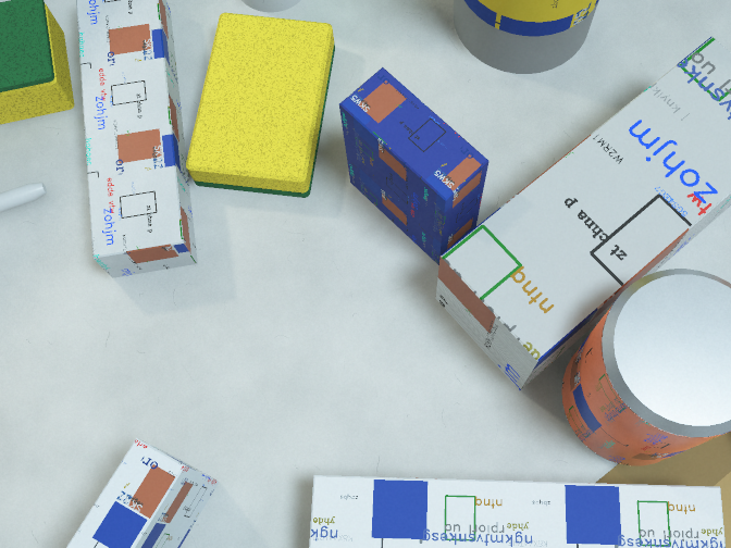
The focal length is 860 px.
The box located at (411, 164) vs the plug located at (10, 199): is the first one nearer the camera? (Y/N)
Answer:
Y
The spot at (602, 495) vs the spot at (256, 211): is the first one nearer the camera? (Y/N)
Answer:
Y
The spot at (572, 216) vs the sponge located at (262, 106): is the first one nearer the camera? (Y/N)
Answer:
Y
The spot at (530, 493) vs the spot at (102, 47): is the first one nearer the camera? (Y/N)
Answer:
Y
